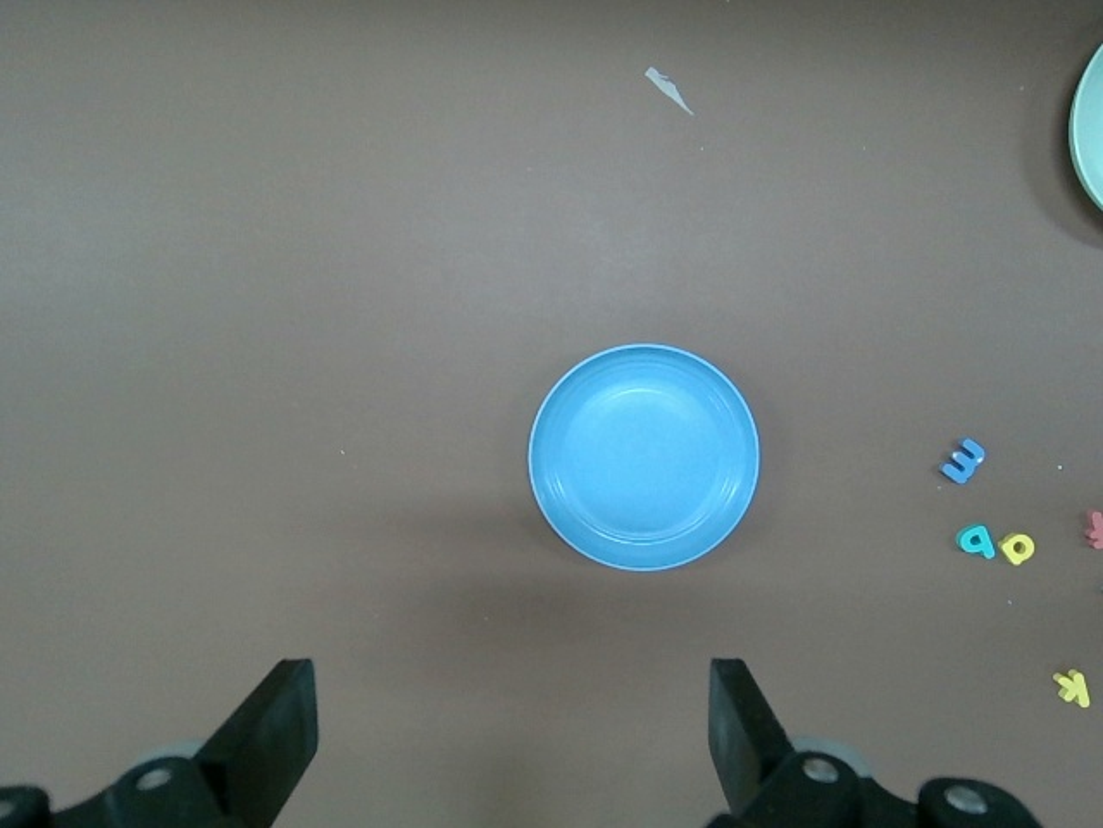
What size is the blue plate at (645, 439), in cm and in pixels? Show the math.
Physical span ≈ 19.6 cm
Edge pixels: (529, 457), (759, 457)
Span in pixels = 759 - 529 = 230 px
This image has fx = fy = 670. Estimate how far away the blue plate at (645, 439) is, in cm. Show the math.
Distance = focal length * physical span / span in pixels = 670 * 19.6 / 230 = 57.1 cm
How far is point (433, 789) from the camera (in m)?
0.634
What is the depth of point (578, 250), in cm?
58.4
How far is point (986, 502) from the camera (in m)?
0.590
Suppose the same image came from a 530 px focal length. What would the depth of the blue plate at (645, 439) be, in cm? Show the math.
Distance = focal length * physical span / span in pixels = 530 * 19.6 / 230 = 45.2 cm
